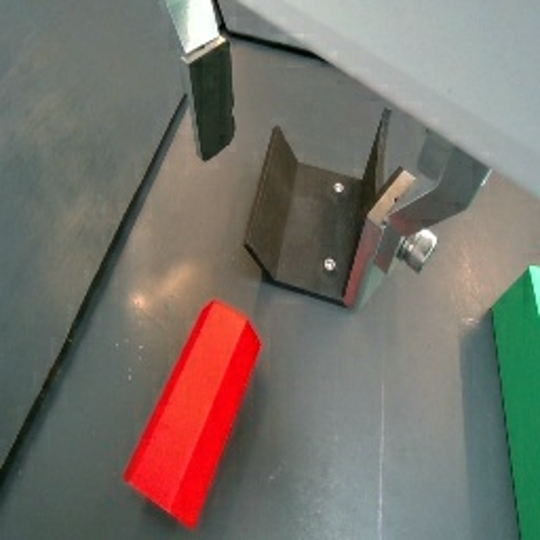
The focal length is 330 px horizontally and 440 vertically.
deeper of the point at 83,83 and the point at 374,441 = point at 83,83
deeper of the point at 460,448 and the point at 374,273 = point at 460,448
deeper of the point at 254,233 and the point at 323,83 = point at 323,83
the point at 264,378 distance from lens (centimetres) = 26
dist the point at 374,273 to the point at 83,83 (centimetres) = 30
